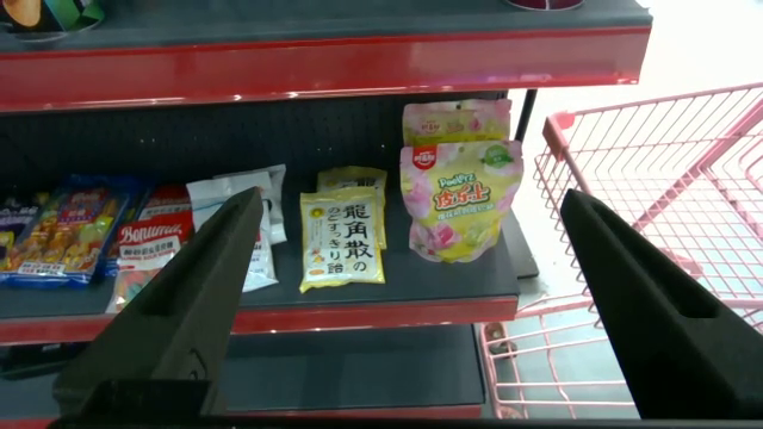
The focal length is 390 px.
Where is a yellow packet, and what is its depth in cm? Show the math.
Pixel: (340, 215)
Endpoints: (303, 242), (374, 235)
Apparent span = sqrt((374 - 303)^2 + (242 - 235)^2) = 71 px
Physical span ≈ 12.0 cm
Distance from the camera = focal length * physical span / apparent span = 390 * 12.0 / 71 = 65.9 cm
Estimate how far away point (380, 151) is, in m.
0.75
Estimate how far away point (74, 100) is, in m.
0.29
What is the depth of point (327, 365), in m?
0.95
